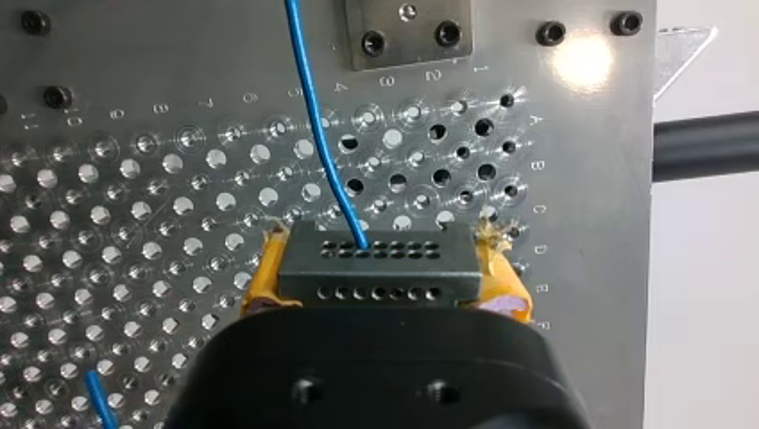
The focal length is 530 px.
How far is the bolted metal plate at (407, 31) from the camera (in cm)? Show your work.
True size ~ 5.0 cm
Opposite edges: (348, 35), (469, 26)
Size in pixels = sqrt((469 - 348)**2 + (35 - 26)**2) = 121 px
Depth = focal length * true size / size in pixels = 530 * 5.0 / 121 = 21.9 cm
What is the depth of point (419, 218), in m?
0.25
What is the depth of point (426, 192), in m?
0.24
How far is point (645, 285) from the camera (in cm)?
25.6
